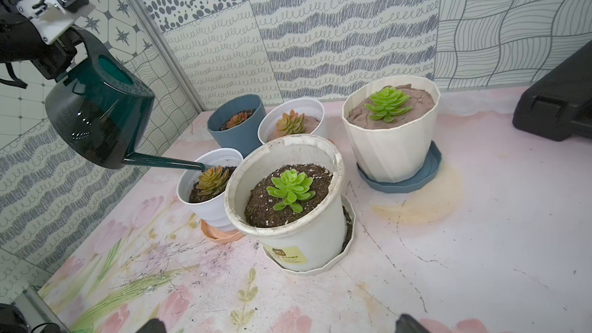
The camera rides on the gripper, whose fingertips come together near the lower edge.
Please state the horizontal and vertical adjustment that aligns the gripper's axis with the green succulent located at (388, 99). right by 0.167 meters, up by 0.041 meters
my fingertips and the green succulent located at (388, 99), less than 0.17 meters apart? no
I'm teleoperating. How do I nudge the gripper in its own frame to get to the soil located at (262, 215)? left by 0.023 meters, down by 0.092 meters, forward by 0.225 meters
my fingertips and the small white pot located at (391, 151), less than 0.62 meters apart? yes
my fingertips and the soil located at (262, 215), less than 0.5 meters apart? yes
